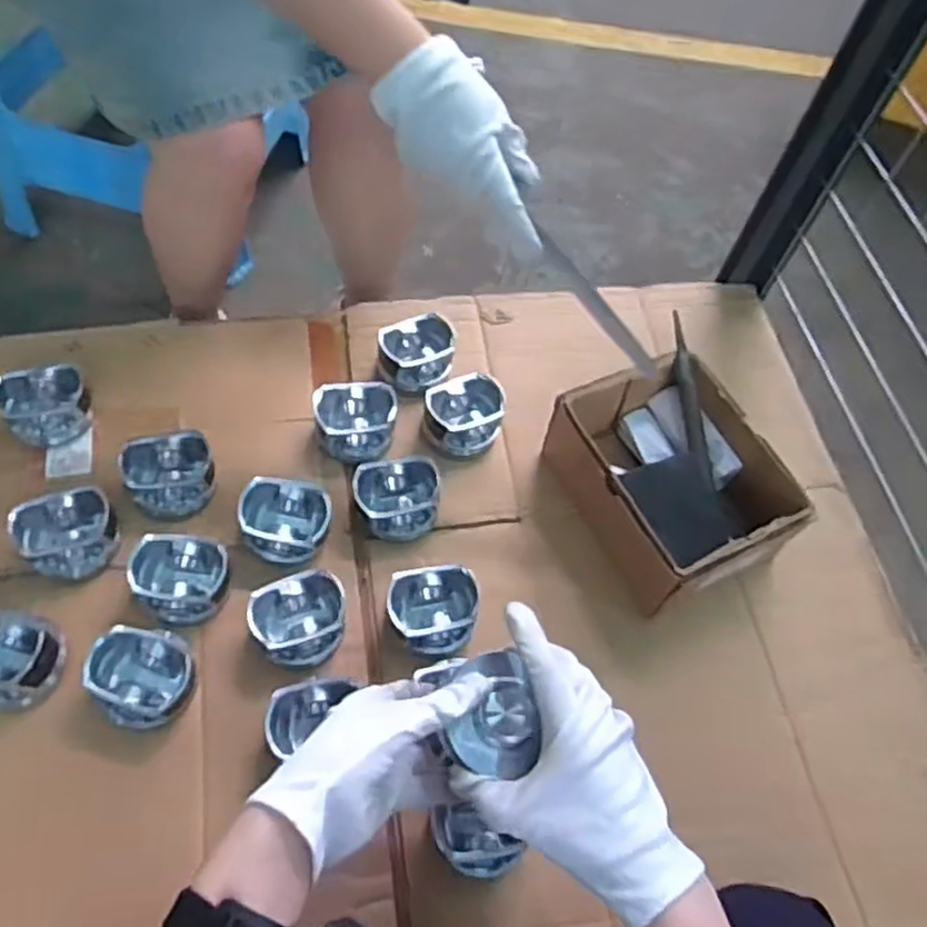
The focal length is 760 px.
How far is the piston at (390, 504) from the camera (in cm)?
70.5
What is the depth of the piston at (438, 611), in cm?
64.9
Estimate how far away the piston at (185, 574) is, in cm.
64.1
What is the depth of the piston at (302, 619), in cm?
63.4
